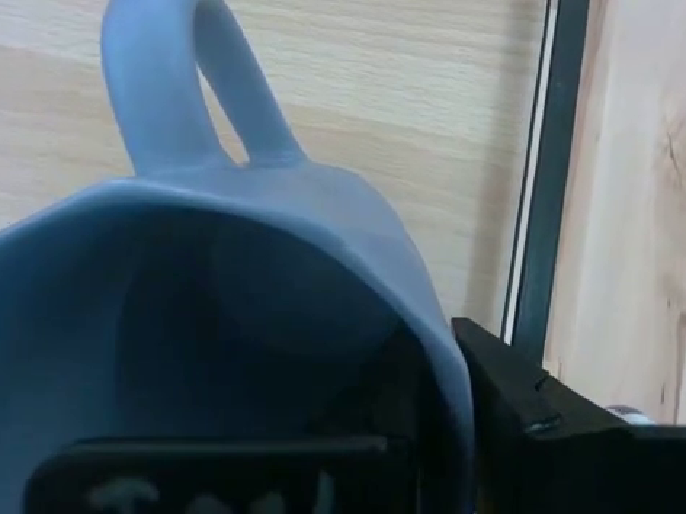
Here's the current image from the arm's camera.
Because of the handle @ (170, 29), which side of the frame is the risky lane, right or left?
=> left
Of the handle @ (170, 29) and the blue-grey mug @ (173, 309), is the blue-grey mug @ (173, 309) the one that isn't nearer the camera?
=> yes
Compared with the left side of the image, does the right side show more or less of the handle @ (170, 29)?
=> less
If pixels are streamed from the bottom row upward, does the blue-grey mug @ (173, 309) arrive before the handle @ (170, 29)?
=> yes
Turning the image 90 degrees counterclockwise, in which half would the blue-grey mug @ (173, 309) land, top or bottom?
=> bottom
